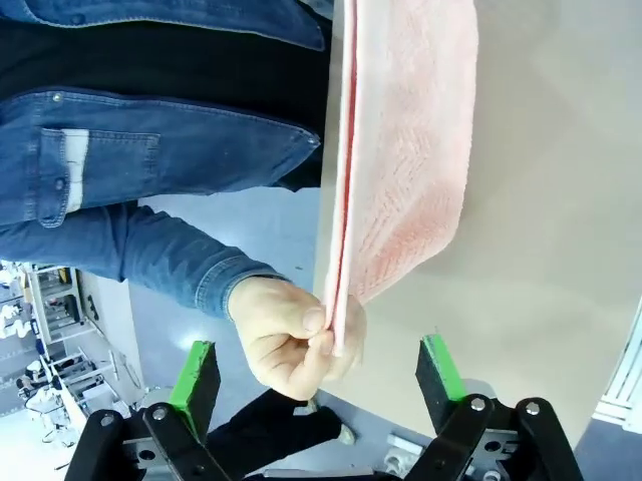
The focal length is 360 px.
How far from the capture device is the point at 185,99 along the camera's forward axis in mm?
419

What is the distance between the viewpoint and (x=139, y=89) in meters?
0.373

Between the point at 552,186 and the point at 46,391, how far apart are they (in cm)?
593.8

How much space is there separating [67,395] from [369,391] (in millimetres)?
3727

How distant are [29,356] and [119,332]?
2433mm

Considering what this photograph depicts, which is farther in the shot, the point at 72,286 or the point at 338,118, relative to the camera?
the point at 72,286

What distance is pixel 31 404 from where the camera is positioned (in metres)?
3.651

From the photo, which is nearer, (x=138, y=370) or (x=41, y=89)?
(x=41, y=89)

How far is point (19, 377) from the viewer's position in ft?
13.159

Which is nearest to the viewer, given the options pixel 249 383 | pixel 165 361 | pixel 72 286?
pixel 249 383

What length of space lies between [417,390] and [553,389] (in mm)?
260

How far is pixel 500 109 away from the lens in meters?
0.478

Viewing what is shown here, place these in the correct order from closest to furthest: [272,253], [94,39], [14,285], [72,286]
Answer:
[94,39], [272,253], [14,285], [72,286]

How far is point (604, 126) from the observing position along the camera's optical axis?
389 millimetres

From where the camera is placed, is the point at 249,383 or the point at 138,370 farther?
the point at 138,370

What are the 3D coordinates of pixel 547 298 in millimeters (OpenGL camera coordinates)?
(353, -81, -487)

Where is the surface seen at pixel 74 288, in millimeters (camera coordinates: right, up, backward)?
(-3533, -607, -4386)

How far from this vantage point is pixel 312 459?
7.192ft

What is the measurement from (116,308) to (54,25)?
3953 mm

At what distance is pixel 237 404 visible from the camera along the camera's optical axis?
8.406 feet

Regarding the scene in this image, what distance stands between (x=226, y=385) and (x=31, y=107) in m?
2.640

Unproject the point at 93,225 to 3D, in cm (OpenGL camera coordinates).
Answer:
(-28.9, 2.6, -40.2)

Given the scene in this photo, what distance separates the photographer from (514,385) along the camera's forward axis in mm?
534
